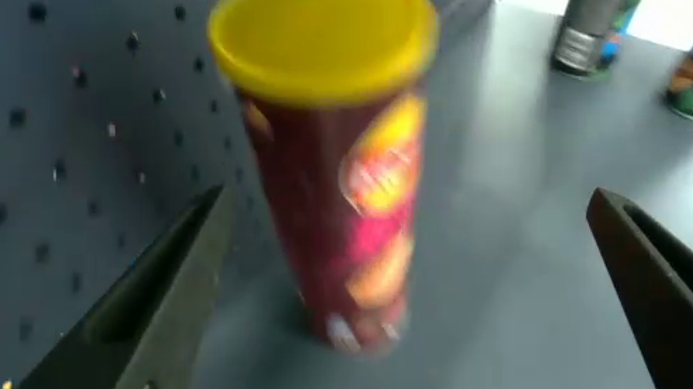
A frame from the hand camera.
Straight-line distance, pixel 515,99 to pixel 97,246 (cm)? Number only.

37.5

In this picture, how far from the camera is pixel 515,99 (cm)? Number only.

44.3

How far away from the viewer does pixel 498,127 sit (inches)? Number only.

16.5

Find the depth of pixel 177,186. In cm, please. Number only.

24.6

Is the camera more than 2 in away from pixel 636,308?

Yes

